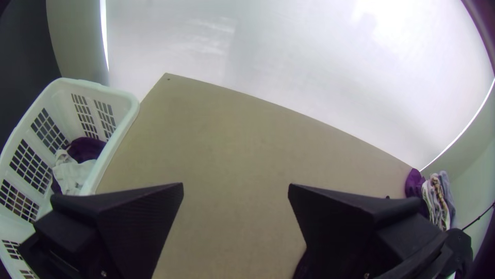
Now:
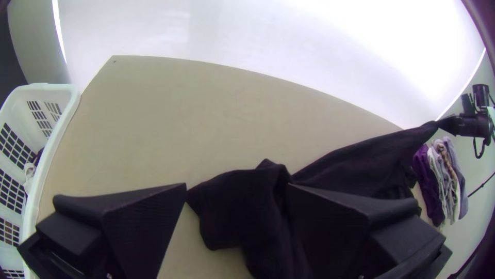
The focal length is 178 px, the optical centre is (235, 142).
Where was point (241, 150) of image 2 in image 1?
[270, 169]
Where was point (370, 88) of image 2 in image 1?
[377, 124]
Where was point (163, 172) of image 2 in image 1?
[215, 178]
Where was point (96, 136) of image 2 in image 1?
[158, 143]
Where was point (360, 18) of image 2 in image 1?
[374, 65]
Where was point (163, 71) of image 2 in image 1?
[212, 97]
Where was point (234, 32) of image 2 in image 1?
[269, 69]
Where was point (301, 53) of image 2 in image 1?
[321, 92]
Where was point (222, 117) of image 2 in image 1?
[258, 142]
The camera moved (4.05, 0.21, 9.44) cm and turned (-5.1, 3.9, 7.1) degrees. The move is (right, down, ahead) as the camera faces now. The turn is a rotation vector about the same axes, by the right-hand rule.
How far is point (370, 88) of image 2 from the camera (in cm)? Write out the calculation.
Same point in image 1: (377, 124)
Lens distortion: too large to triangulate
Depth by eye ≈ 47.2 cm
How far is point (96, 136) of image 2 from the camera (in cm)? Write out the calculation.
Same point in image 1: (158, 143)
Lens distortion: too large to triangulate
Depth by eye ≈ 20.2 cm
